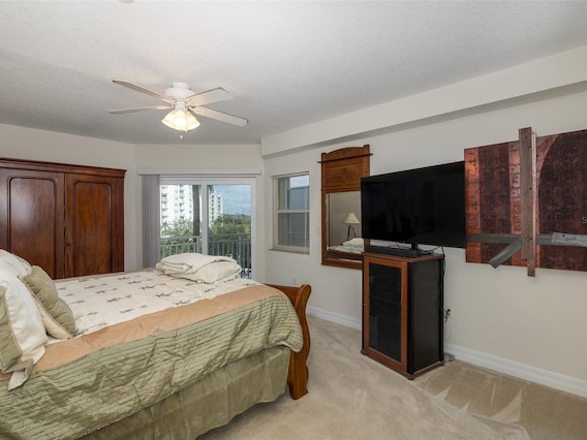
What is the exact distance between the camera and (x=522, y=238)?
8.05ft

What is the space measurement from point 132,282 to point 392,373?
2.30 m

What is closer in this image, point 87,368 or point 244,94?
point 87,368

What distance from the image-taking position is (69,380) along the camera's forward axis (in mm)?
1241

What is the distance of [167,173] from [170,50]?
283 cm

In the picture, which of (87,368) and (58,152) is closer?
(87,368)

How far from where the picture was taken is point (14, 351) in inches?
44.1

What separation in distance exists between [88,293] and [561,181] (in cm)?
359

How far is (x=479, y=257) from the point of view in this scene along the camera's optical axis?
2.69 m

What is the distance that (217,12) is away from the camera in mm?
1638

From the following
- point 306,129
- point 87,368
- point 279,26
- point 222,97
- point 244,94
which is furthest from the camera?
point 306,129

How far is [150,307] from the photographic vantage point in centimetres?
184

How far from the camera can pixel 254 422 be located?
1947 millimetres

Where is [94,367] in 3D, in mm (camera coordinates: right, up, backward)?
(-885, -654, -1311)

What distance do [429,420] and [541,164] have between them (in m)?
2.08

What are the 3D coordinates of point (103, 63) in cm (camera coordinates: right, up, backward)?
(-139, 115, -216)

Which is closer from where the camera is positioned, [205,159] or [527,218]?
[527,218]

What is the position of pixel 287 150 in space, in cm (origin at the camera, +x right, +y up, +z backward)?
(-8, 97, -414)

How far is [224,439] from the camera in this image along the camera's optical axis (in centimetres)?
180

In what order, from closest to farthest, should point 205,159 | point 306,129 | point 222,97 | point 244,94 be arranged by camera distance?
point 222,97 → point 244,94 → point 306,129 → point 205,159

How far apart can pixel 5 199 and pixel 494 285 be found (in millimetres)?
4891

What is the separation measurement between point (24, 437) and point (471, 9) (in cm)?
290

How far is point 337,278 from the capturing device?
3859mm
